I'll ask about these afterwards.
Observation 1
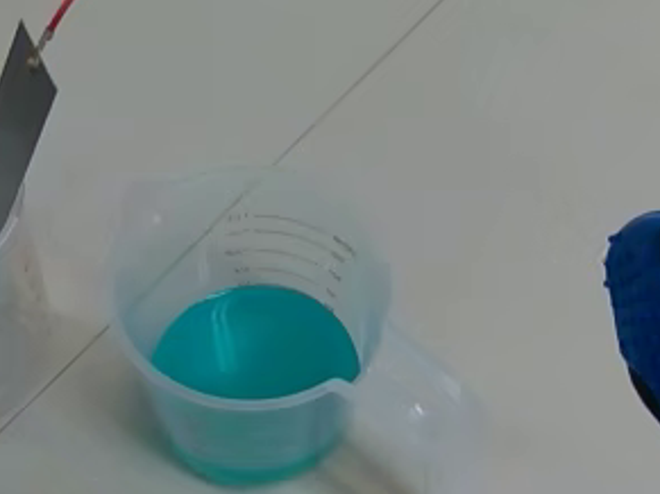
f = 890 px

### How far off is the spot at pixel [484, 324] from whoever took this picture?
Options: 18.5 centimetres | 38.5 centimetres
38.5 centimetres

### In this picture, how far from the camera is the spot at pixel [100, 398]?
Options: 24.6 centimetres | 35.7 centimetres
35.7 centimetres

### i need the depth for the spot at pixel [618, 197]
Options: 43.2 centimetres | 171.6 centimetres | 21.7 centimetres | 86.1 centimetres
43.2 centimetres

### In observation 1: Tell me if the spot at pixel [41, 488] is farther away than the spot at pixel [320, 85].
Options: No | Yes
No

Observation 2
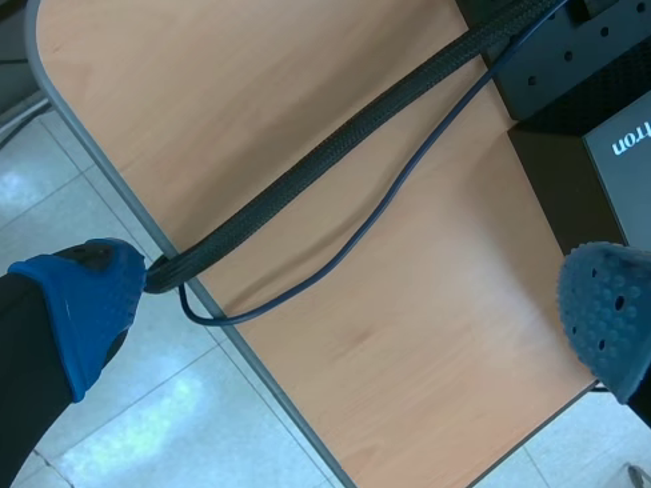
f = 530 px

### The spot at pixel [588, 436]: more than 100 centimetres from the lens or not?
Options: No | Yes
Yes

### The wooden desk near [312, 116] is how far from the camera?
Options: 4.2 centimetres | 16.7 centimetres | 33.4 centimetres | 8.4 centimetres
33.4 centimetres

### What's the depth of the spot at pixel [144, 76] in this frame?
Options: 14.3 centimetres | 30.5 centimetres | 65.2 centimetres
30.5 centimetres

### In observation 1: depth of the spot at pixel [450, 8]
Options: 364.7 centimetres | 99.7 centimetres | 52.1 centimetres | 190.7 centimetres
52.1 centimetres

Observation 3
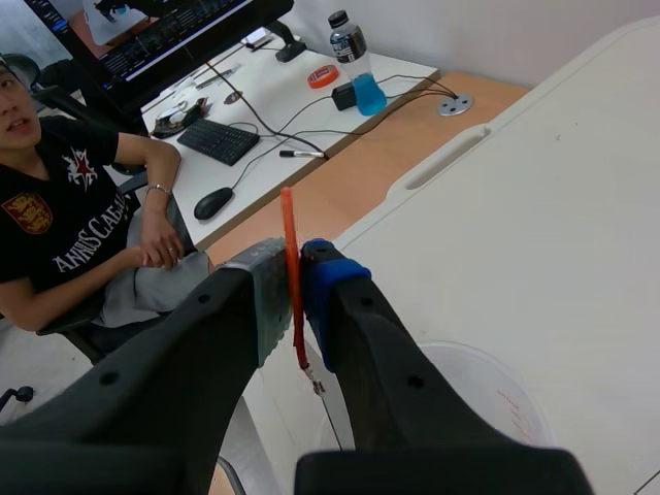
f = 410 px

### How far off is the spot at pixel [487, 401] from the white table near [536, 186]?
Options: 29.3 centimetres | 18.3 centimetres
18.3 centimetres

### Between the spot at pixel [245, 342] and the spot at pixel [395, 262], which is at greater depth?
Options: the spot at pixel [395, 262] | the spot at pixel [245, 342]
the spot at pixel [395, 262]

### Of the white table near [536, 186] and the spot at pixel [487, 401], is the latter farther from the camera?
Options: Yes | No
No

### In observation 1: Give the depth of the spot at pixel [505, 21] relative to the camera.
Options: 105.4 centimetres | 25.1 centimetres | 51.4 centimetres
51.4 centimetres

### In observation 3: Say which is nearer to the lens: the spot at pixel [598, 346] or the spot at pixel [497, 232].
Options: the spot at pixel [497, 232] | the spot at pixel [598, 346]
the spot at pixel [598, 346]

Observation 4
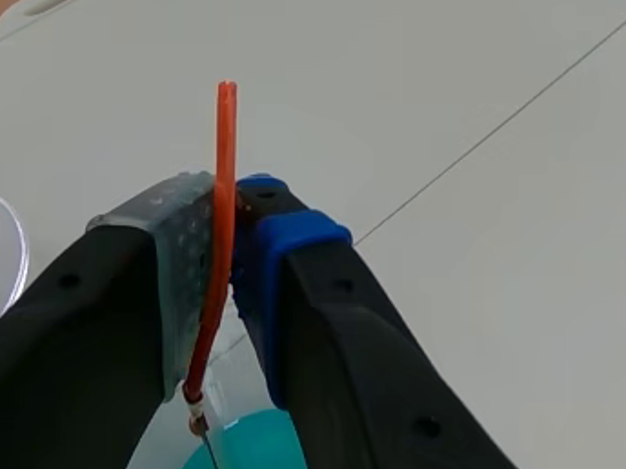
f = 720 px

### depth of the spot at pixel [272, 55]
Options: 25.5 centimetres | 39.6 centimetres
39.6 centimetres

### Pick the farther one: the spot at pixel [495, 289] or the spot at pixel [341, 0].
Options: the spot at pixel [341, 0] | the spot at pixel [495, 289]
the spot at pixel [341, 0]

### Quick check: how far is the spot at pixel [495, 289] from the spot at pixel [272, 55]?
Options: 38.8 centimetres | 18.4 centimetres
18.4 centimetres

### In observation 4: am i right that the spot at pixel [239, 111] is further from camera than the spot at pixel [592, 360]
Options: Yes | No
Yes

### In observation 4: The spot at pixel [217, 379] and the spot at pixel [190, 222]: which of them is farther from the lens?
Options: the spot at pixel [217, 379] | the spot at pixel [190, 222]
the spot at pixel [217, 379]

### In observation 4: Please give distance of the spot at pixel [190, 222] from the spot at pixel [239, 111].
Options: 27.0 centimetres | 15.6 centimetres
27.0 centimetres

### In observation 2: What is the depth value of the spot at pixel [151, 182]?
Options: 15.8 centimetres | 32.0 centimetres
32.0 centimetres

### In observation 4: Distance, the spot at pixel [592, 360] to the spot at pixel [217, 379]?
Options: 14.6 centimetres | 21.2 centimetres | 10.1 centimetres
14.6 centimetres

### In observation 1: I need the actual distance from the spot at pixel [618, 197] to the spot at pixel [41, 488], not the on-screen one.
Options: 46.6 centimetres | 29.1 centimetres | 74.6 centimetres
29.1 centimetres

